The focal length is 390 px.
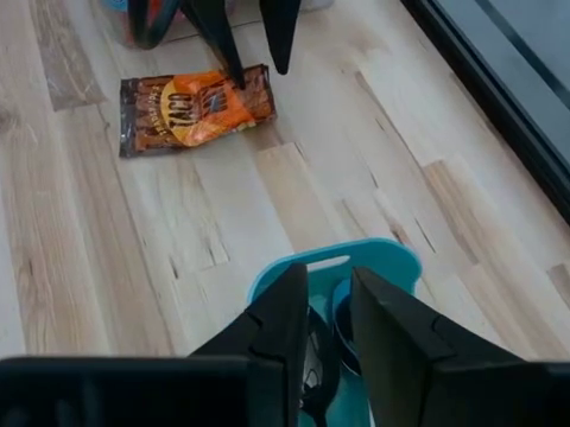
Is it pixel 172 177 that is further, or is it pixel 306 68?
pixel 306 68

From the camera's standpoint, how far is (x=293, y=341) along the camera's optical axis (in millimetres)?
68

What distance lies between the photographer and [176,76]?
13.01 inches

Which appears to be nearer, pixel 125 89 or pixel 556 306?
pixel 556 306

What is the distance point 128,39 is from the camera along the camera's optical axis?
34.6 centimetres

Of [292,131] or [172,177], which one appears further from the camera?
[292,131]

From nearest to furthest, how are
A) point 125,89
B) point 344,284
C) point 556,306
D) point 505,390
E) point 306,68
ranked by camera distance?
point 505,390, point 344,284, point 556,306, point 125,89, point 306,68

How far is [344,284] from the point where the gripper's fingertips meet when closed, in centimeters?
14.7

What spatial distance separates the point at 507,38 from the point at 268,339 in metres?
2.263

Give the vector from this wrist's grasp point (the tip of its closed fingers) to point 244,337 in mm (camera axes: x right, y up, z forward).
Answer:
(-20, -2, -44)

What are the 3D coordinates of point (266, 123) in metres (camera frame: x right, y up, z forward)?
(-0.015, 0.075, 0.325)

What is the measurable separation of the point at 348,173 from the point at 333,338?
0.133 meters

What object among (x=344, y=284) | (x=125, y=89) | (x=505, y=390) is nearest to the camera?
(x=505, y=390)

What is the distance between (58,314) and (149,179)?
108 millimetres

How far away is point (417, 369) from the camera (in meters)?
0.062

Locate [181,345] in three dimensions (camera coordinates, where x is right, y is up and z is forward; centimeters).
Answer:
(-6.5, -8.3, 24.2)

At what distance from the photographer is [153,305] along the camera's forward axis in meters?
0.251

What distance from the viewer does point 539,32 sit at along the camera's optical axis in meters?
1.902

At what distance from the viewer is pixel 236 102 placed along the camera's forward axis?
299 millimetres

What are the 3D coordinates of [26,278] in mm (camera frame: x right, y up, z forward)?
(-165, -41, 248)

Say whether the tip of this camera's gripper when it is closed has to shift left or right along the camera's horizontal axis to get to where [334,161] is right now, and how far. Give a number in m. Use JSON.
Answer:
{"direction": "right", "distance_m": 0.027}

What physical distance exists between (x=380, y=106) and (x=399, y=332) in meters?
0.311

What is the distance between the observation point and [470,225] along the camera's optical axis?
305mm

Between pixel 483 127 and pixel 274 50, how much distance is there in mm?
208

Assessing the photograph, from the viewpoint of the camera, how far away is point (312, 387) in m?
0.225

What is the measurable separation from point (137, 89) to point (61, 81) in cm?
6.1

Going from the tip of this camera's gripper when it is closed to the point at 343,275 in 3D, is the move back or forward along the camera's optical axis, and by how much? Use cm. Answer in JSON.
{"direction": "forward", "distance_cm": 13.6}
